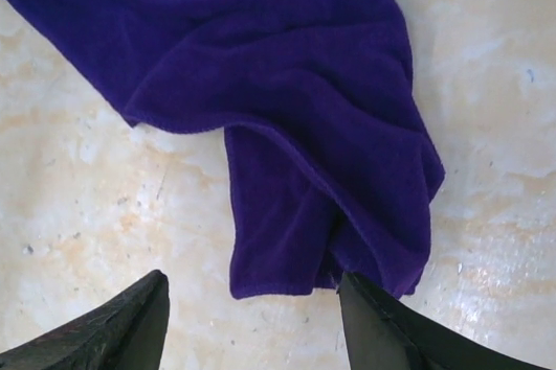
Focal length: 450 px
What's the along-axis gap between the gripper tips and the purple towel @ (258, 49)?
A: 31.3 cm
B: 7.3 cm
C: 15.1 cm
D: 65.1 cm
C
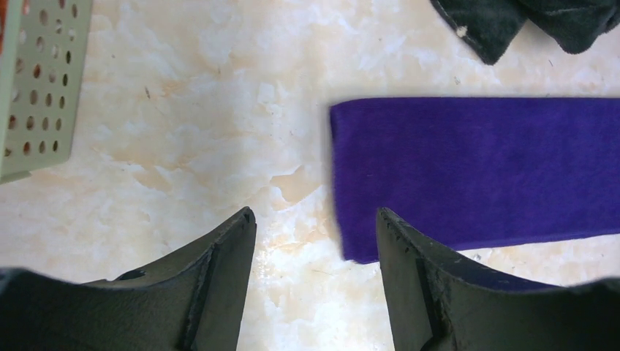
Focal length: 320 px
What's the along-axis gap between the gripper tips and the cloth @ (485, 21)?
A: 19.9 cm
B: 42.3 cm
A
